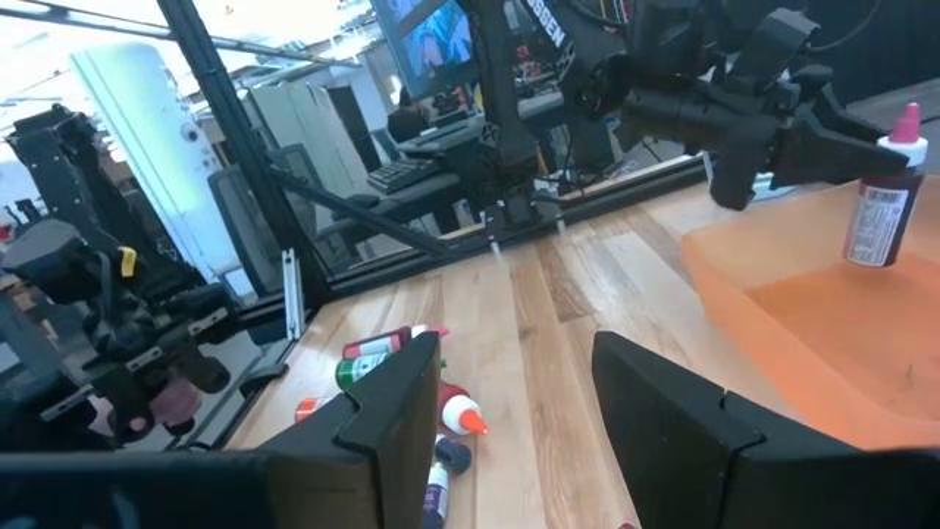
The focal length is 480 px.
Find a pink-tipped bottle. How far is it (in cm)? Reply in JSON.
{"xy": [889, 190], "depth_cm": 33.9}
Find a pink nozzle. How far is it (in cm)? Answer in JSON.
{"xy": [905, 134], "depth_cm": 33.2}
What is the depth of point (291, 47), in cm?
429.2
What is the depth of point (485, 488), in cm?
32.0
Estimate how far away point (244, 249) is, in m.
2.095
